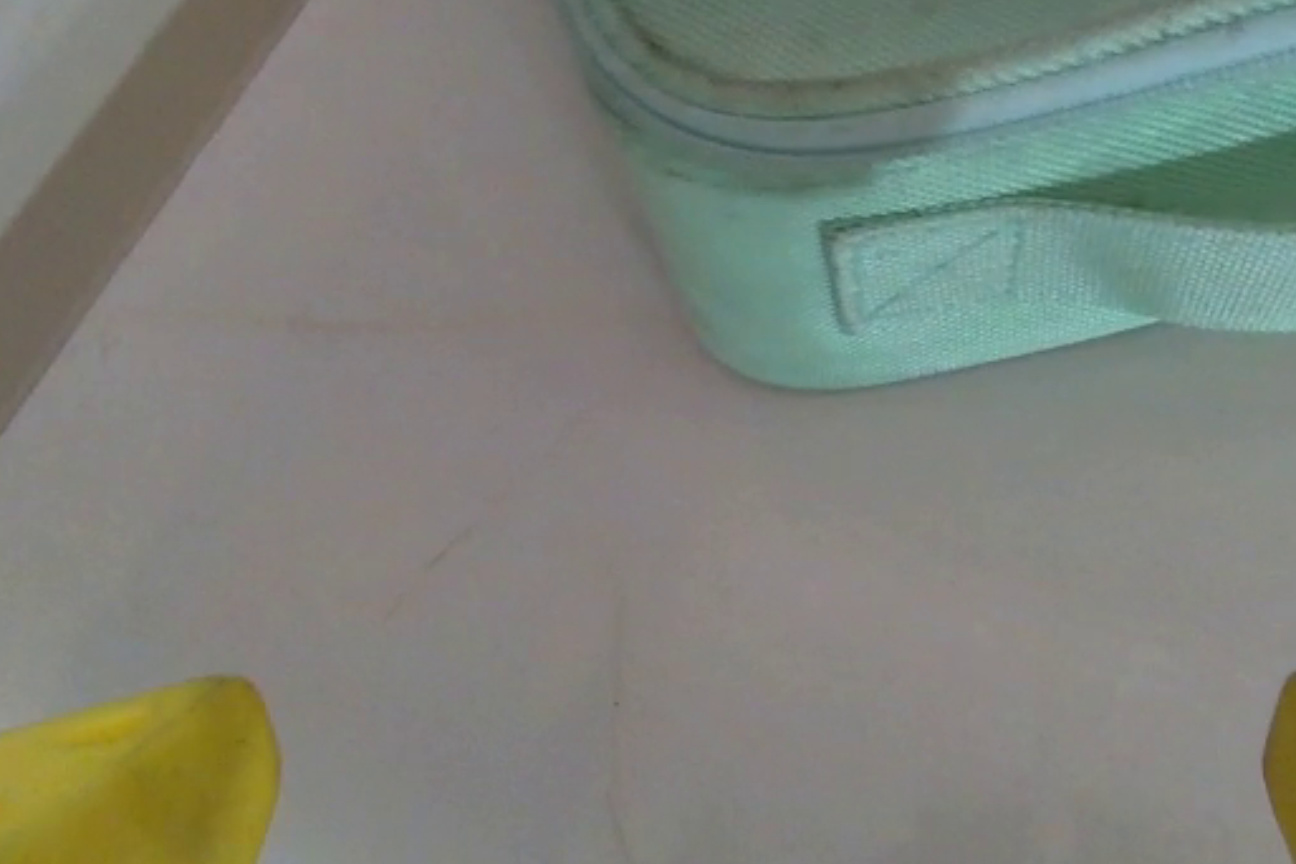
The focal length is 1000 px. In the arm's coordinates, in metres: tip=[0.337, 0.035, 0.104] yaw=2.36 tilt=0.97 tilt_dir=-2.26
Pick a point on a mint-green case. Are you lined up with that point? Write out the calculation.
Mint-green case: pixel (1080, 6)
Where the gripper would land, going straight down: (842, 813)
Error right in the image ≈ 0.042 m
Error up in the image ≈ 0.087 m
Image right, in the arm's axes = (cos(yaw), sin(yaw)) = (cos(2.36), sin(2.36)) = (-0.710, 0.704)
Image up, in the arm's axes = (-sin(yaw), cos(yaw)) = (-0.704, -0.710)
Move = error right × image right + error up × image up = 0.042 × (-0.710, 0.704) + 0.087 × (-0.704, -0.710) = (-0.091, -0.032) m
Goal = tip + move = (0.337, 0.035) + (-0.091, -0.032) = (0.246, 0.003) m
Length of the move = √((-0.091)² + (-0.032)²) = 0.096 m
Lined up (within 0.02 m)? 0.096 ≥ 0.02, so no
